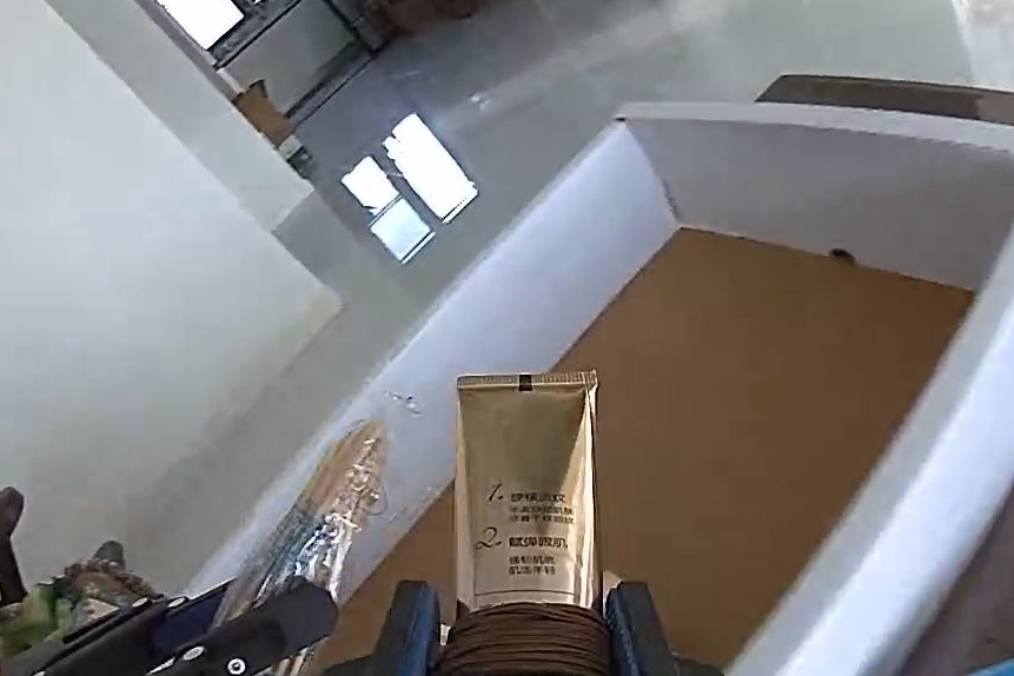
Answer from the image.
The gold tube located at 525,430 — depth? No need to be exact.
I'd say 0.13 meters.
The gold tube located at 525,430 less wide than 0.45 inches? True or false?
False
